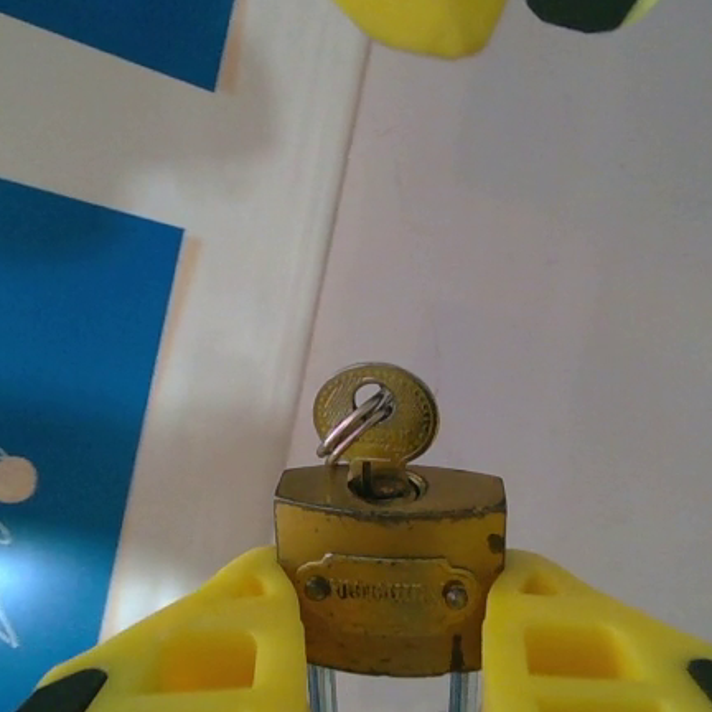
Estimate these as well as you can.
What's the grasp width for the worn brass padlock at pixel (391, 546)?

About 2.9 cm

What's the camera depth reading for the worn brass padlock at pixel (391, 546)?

About 7.9 cm

